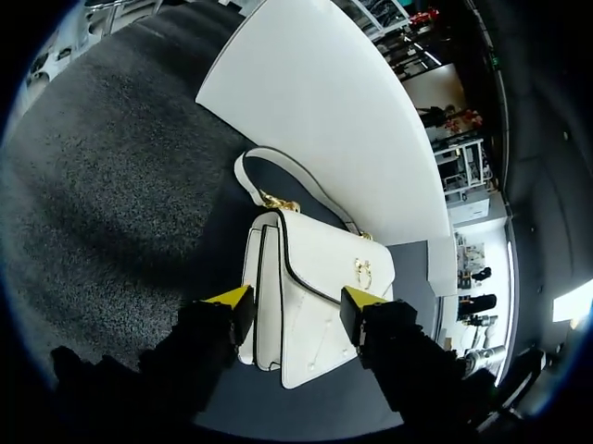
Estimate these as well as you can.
### Estimate the true distance between pixel (413, 95) and pixel (296, 148).
Just about 4302 mm.

### Pick the farther one: pixel (282, 267) or pixel (413, 95).
That's pixel (413, 95).

### Does pixel (203, 243) lie farther from the camera than pixel (296, 148)? Return a boolean.
False

